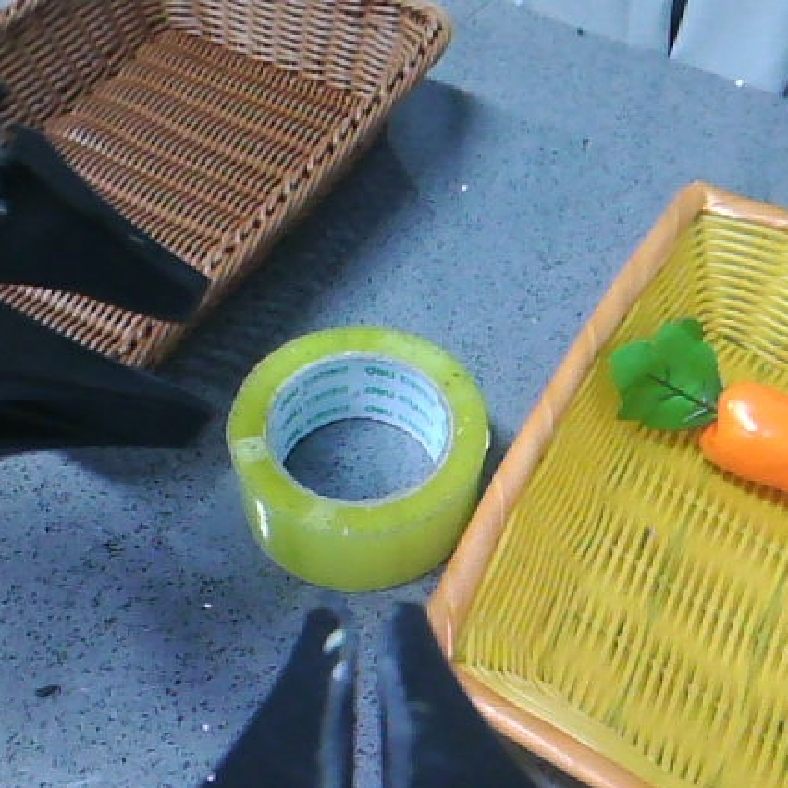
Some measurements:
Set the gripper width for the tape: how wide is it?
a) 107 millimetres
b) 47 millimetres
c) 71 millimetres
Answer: a) 107 millimetres
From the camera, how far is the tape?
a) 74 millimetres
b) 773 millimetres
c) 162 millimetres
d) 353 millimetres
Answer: d) 353 millimetres
